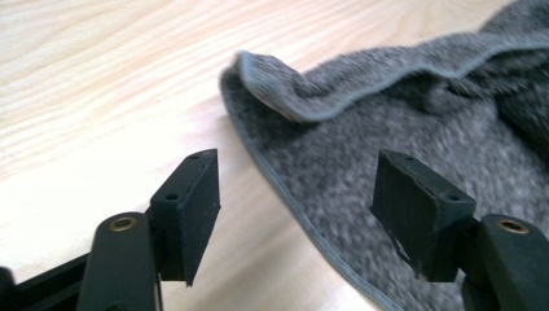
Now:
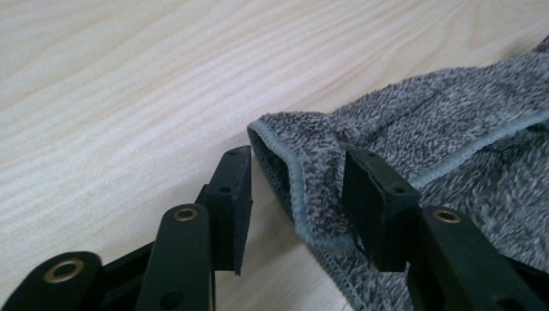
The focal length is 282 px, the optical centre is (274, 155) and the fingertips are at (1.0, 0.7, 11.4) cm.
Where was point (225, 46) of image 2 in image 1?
[206, 33]
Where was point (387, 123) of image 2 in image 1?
[336, 79]
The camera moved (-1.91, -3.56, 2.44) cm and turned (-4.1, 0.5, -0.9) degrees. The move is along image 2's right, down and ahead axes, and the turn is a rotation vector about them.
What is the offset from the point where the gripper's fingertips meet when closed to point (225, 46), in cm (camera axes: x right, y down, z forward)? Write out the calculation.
Match in image 1: (206, 33)
Lens distortion: small
Corrected for the turn = (206, 33) rotated by (4.1, -0.5, 0.9) degrees = (203, 7)
Shift in y = 7 - 46 = -39 px
Pixels from centre = 7 - 155 = -148 px
Depth = (focal length * move down - pixels from centre * move ahead) / shift = (282 * (-3.56) - (-148) * 2.44) / (-39) = (-1003.92 - (-361.12)) / (-39) = -642.8 / (-39) = 16.5 cm
Right of the camera = (x - centre x) * depth / focal length = (225 - 274) * 16.5 / 282 = -2.9 cm
Down from the camera = (y - centre y) * depth / focal length = (46 - 155) * 16.5 / 282 = -6.4 cm
Offset = (right, down, depth) - fingertips = (-2.9, -6.4, 16.5) - (1.0, 0.7, 11.4) = (-3.9, -7.1, 5.1) cm
Between the fingers? no
